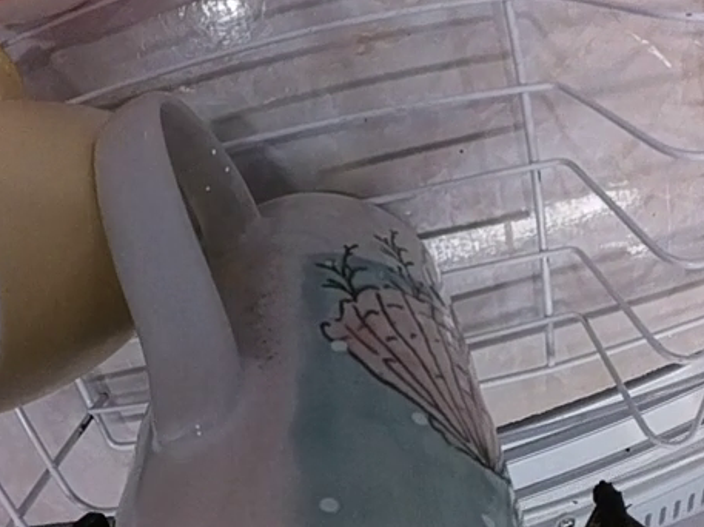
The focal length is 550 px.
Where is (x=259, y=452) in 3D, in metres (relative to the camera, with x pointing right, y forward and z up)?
(-0.013, 0.073, -0.026)

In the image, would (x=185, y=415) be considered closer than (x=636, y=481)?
Yes

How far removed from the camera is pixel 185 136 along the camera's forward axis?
13.0cm

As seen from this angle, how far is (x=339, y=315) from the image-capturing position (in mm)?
101

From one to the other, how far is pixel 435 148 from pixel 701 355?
0.577 feet

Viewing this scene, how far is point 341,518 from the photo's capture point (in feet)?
0.203

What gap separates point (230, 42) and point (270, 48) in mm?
15

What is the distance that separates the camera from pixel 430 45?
0.606ft

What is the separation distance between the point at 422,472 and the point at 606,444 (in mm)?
224

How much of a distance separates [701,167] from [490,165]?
0.103 m

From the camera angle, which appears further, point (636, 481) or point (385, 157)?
point (636, 481)

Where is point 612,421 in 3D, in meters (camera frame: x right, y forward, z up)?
(0.131, 0.245, -0.079)

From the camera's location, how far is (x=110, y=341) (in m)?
0.116

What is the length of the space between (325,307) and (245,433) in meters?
0.033

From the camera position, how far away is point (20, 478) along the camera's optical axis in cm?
23.7

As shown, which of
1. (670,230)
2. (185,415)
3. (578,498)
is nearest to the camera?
(185,415)

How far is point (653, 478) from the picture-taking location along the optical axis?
0.856 feet

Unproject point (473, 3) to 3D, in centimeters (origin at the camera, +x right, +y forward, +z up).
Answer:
(4.5, 18.0, 9.5)

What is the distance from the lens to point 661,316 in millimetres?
228

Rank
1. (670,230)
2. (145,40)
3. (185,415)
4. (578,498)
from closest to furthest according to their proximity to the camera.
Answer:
(185,415)
(145,40)
(670,230)
(578,498)

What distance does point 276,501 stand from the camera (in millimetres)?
64

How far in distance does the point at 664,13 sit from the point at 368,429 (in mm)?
209

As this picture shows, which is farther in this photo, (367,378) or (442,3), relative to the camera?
(442,3)
